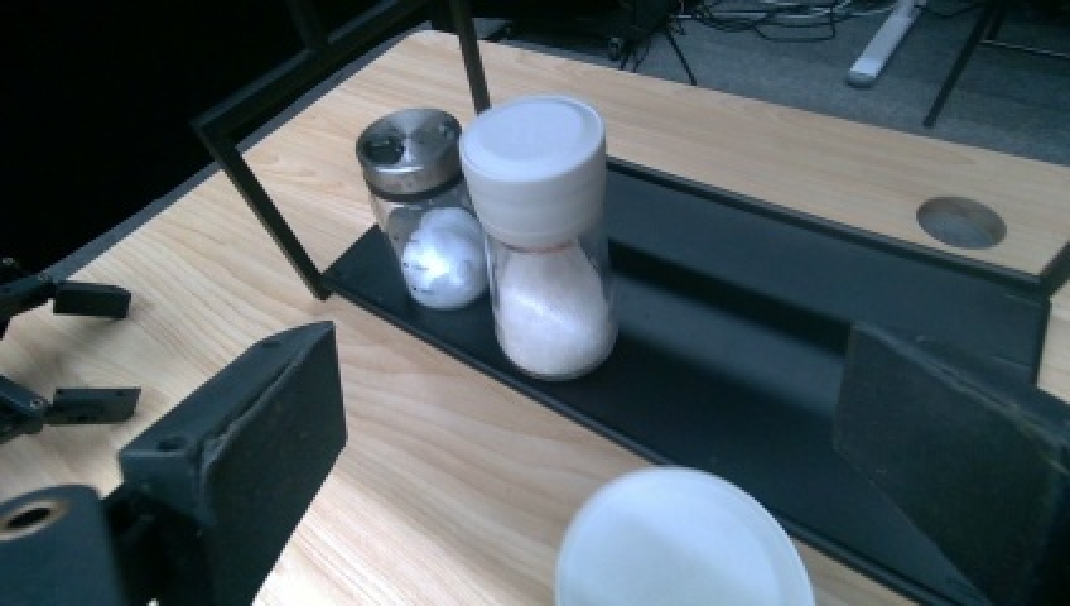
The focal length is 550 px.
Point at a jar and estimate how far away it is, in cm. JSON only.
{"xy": [407, 145], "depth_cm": 26.7}
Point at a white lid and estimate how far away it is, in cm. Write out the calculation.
Position in the image: (533, 142)
Edge pixels: (532, 97), (532, 246)
Apparent size = 246 - 97 = 149 px
Actual size ≈ 6.0 cm
Distance = focal length × actual size / apparent size = 550 × 6.0 / 149 = 22.1 cm
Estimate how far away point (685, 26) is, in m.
1.98
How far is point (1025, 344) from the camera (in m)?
0.28
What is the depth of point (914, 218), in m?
0.36
